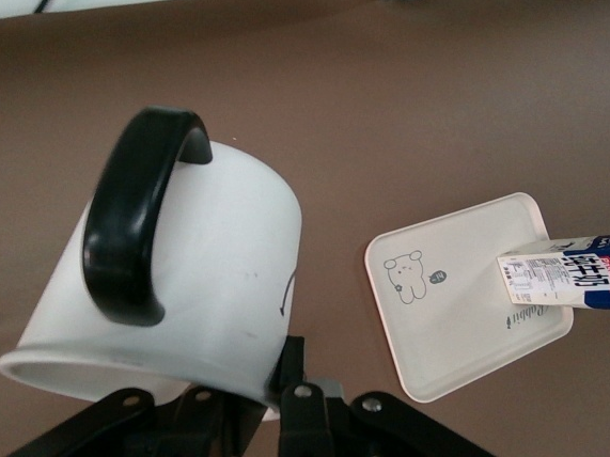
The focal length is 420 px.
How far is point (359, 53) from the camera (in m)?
0.59
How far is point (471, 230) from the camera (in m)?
0.59
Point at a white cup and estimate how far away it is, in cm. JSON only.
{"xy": [208, 320], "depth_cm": 12.1}
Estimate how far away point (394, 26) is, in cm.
61.9
